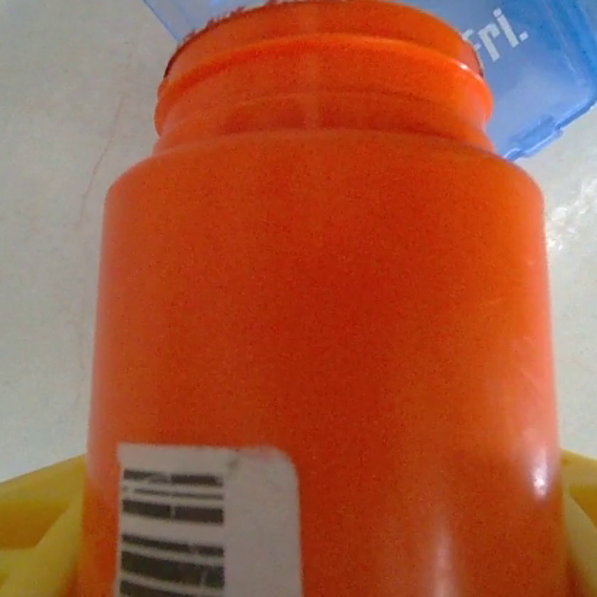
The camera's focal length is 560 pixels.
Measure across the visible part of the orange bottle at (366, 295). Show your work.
Actual span ≈ 5.1 cm
Opposite edges: (98, 295), (549, 295)
Apparent span = 549 − 98 = 451 px
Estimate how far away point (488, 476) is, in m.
0.053
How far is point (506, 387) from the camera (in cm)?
5.6
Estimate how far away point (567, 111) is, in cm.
9.8
